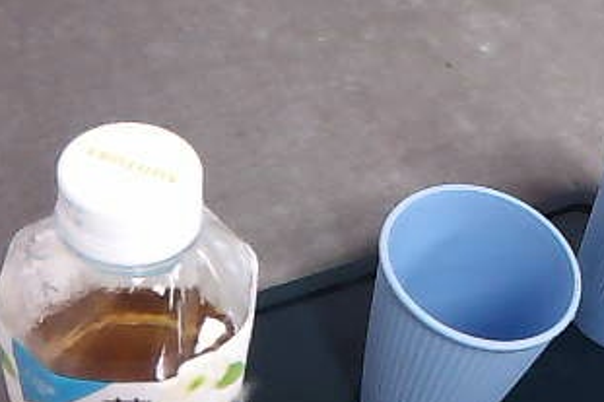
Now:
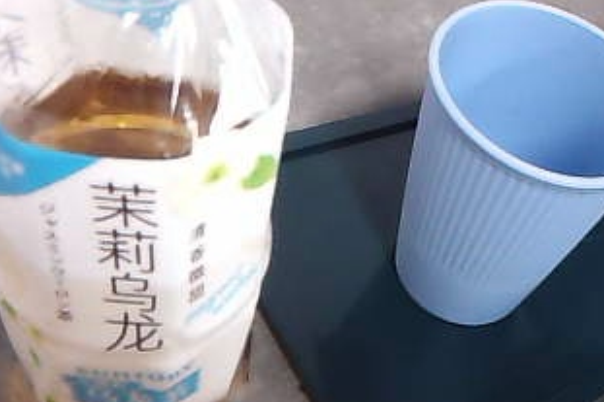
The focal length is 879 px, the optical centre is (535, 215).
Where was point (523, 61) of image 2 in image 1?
[465, 231]
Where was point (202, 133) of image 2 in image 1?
[186, 357]
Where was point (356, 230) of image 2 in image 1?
[326, 374]
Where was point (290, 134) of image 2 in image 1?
[270, 289]
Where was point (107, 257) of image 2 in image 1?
out of view
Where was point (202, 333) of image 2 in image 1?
out of view
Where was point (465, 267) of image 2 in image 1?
out of view
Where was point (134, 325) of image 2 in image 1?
out of view
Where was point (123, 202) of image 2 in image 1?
out of view
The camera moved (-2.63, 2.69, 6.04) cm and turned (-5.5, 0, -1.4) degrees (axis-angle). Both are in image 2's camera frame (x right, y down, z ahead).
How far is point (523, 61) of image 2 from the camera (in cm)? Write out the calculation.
Match in image 1: (465, 231)
Lens distortion: small
Corrected for the turn = (465, 231) rotated by (5.5, 0, 1.4) degrees = (465, 145)
Shift in y = 145 - 61 = 84 px
Pixels from centre = 145 - 215 = -70 px
Depth = (focal length · move down - pixels from centre · move ahead) / shift = (879 · 2.69 - (-70) · 6.04) / 84 = (2364.51 - (-422.8)) / 84 = 2787.31 / 84 = 33.2 cm
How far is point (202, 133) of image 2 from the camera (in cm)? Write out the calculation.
Match in image 1: (186, 357)
Lens distortion: small
Corrected for the turn = (186, 357) rotated by (5.5, 0, 1.4) degrees = (187, 263)
Shift in y = 263 - 133 = 130 px
Pixels from centre = 263 - 215 = 48 px
Depth = (focal length · move down - pixels from centre · move ahead) / shift = (879 · 2.69 - 48 · 6.04) / 130 = (2364.51 - 289.92) / 130 = 2074.59 / 130 = 16.0 cm
